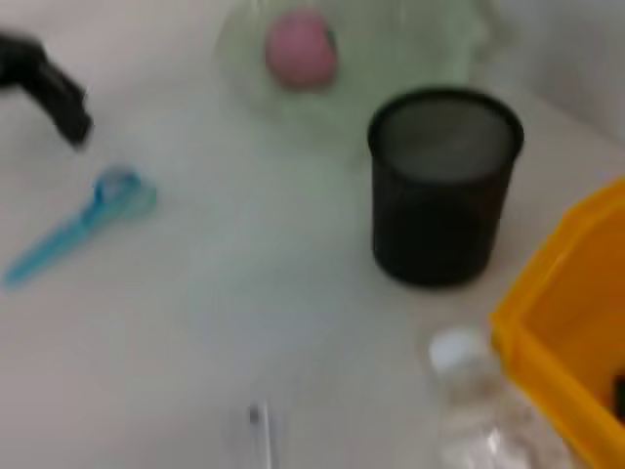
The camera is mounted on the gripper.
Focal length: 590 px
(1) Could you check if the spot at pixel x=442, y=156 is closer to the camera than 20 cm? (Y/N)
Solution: N
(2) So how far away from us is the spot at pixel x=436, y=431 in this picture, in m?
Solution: Roughly 0.32 m
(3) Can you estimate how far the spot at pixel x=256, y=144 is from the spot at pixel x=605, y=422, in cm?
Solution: Roughly 32 cm
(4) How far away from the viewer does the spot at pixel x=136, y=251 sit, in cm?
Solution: Roughly 42 cm
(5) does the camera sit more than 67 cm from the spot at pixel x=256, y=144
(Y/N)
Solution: N
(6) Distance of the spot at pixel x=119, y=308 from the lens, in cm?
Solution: Roughly 39 cm
